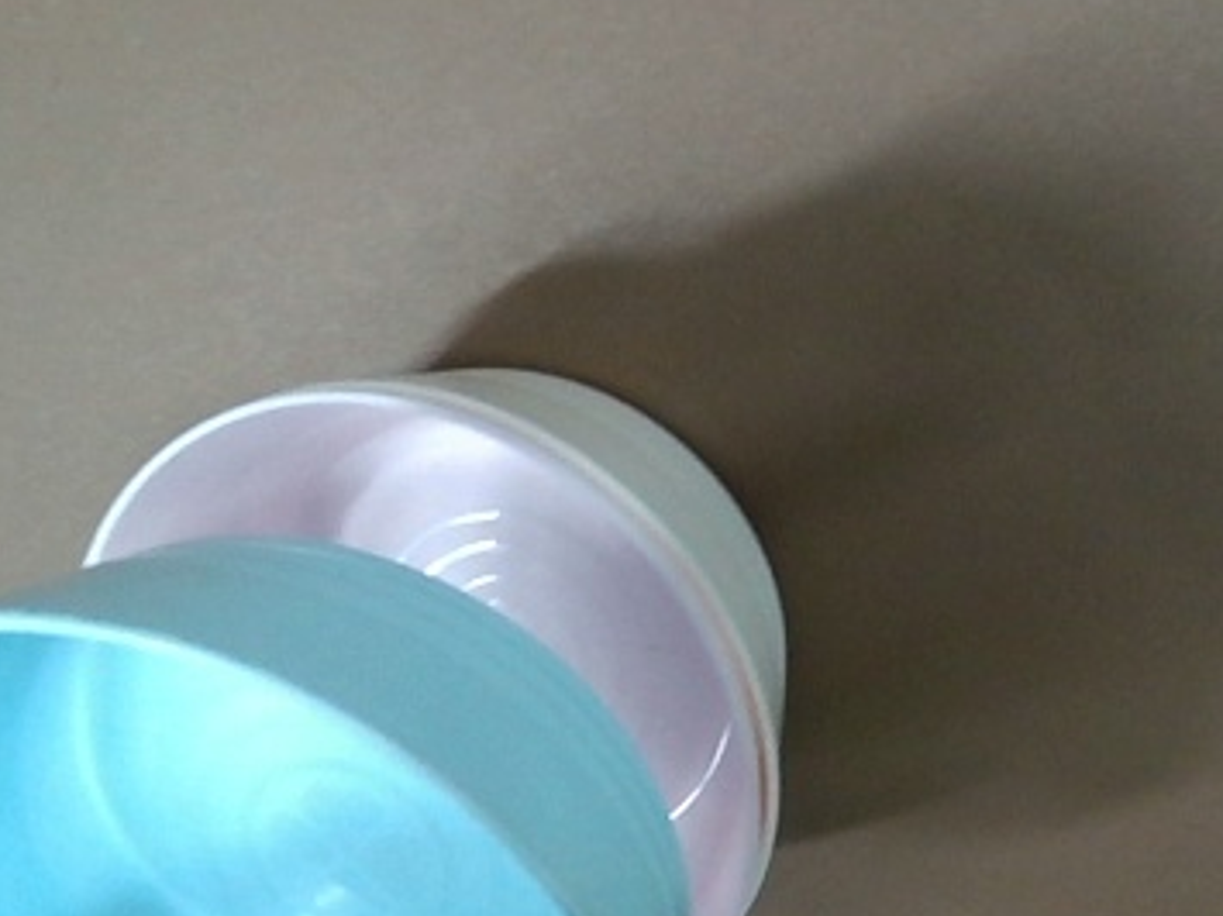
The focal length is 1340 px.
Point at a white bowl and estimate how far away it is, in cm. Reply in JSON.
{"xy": [690, 518], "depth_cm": 21.1}
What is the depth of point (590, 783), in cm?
14.2
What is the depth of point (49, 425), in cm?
27.0
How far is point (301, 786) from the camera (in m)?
0.179
